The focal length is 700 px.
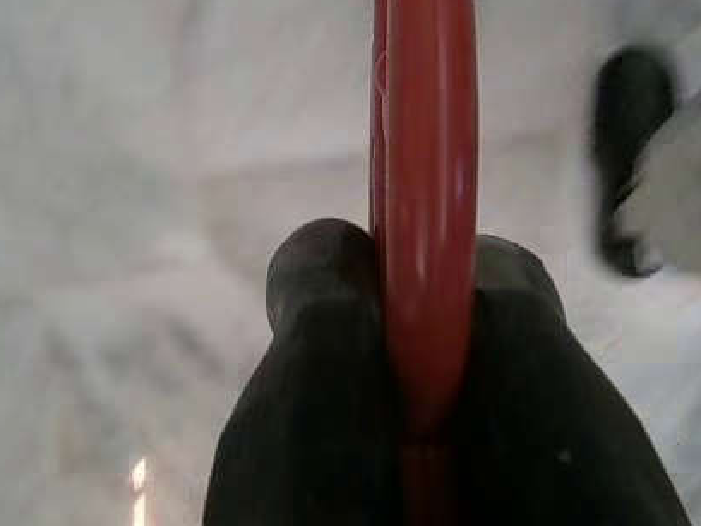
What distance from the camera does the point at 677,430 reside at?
0.647 m

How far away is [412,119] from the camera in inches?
2.43

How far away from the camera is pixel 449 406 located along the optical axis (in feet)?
0.219

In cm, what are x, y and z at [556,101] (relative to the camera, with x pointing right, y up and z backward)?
(17.4, 13.7, -58.3)

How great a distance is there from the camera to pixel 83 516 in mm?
832

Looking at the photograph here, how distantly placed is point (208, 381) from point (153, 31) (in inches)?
13.97

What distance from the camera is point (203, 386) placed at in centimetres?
74.0

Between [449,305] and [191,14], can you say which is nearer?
[449,305]

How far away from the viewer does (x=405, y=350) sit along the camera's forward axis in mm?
66

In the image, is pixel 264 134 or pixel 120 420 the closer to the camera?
pixel 264 134

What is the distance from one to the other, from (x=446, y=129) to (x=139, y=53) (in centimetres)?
65.3

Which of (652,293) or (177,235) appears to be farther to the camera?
(177,235)

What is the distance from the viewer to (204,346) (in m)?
0.725

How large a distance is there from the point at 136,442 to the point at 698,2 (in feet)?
2.298

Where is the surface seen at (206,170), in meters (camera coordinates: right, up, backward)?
(-0.139, 0.089, -0.669)

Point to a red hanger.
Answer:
[427,105]

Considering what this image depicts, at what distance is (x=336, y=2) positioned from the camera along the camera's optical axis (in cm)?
60.0

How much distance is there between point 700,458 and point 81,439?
0.648m
